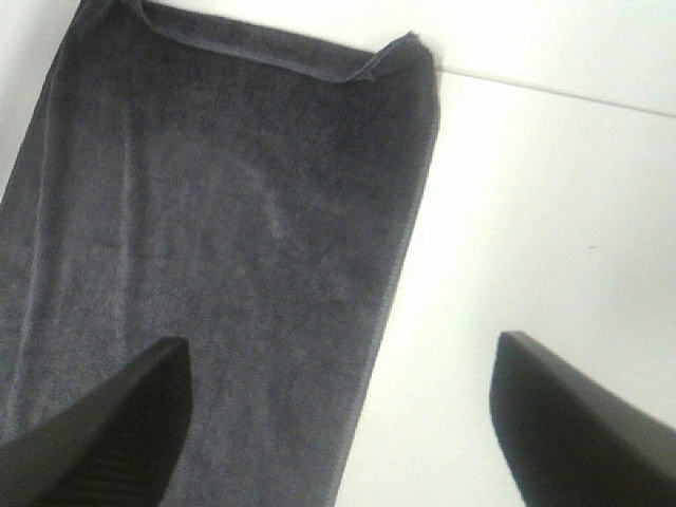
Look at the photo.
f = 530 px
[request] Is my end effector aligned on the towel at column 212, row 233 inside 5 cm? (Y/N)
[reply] N
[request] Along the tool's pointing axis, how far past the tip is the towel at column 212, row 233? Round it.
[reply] Roughly 25 cm.
